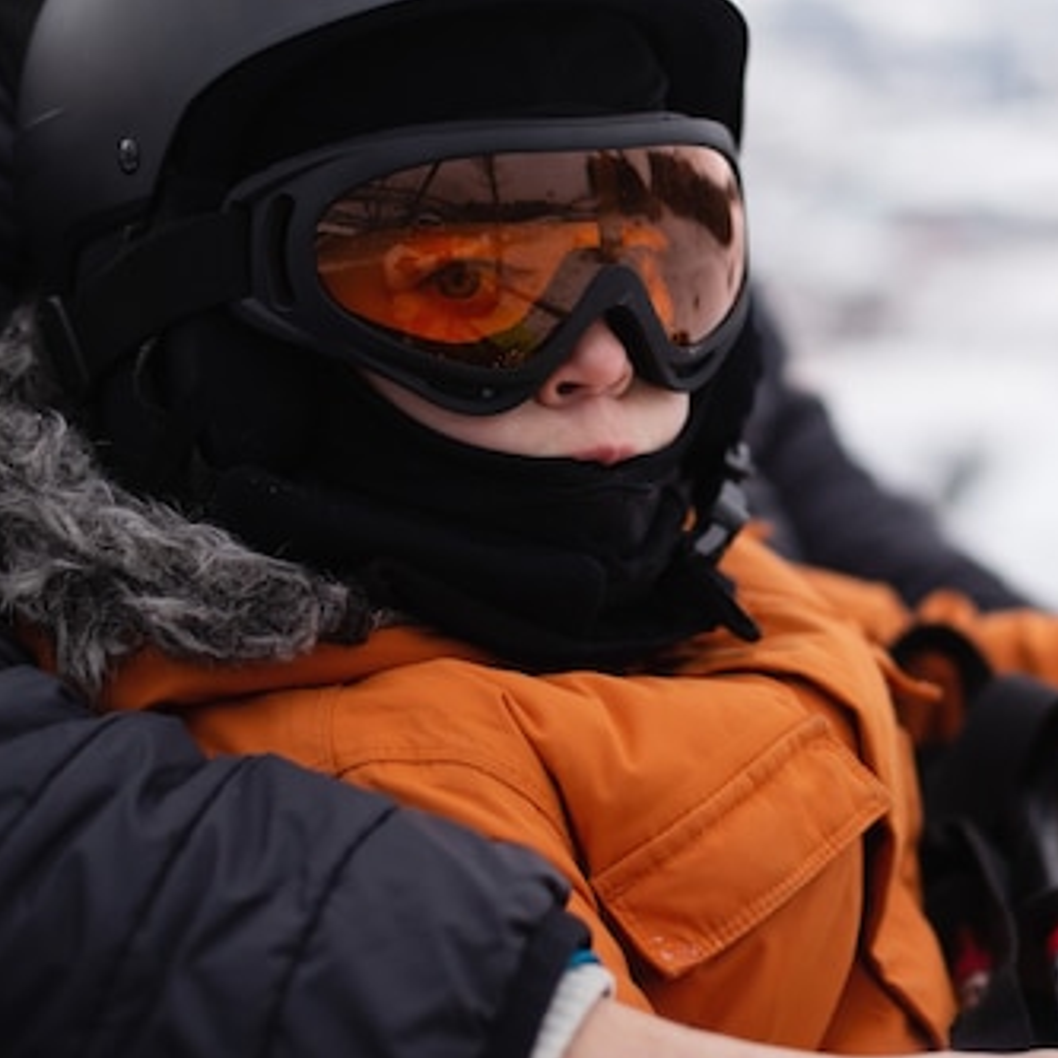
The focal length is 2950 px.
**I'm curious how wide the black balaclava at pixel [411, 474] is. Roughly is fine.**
21 cm

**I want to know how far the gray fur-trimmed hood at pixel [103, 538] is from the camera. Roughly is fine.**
93 cm

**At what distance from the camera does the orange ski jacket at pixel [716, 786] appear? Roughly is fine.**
92 cm

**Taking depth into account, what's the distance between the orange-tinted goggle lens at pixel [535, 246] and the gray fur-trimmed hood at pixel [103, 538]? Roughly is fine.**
17 cm

